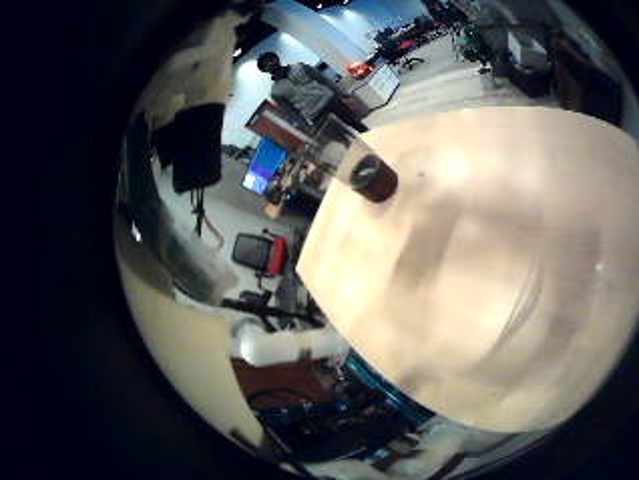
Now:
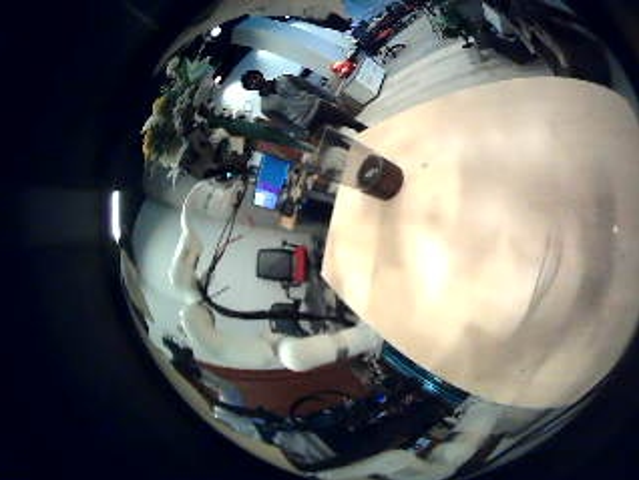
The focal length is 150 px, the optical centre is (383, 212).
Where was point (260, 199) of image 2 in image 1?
[249, 182]
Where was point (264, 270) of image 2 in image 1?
[239, 254]
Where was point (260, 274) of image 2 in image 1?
[235, 258]
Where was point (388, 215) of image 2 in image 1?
[375, 219]
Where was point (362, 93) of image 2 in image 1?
[373, 97]
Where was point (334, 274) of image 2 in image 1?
[309, 271]
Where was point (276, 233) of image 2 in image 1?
[258, 220]
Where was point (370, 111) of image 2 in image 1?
[377, 116]
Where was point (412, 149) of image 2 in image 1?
[411, 157]
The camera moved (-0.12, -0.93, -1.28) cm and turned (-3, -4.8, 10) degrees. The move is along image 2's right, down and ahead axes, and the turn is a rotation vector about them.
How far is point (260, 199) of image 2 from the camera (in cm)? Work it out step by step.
Same point in image 1: (249, 182)
Lens distortion: too large to triangulate
Estimated depth ≈ 158.5 cm
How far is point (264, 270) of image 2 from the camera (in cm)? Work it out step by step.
Same point in image 1: (239, 254)
Lens distortion: too large to triangulate
Estimated depth ≈ 160.4 cm
